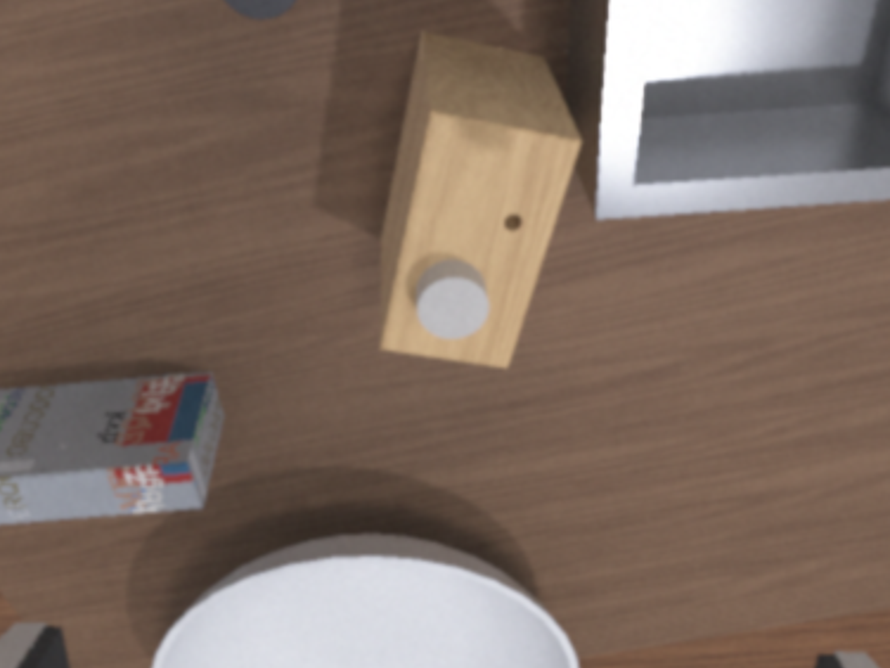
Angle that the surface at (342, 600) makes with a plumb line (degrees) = 90 deg
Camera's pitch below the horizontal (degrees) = 56 deg
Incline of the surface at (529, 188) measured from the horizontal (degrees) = 0 deg
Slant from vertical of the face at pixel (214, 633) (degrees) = 48 deg
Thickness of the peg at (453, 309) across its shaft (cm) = 1.8 cm
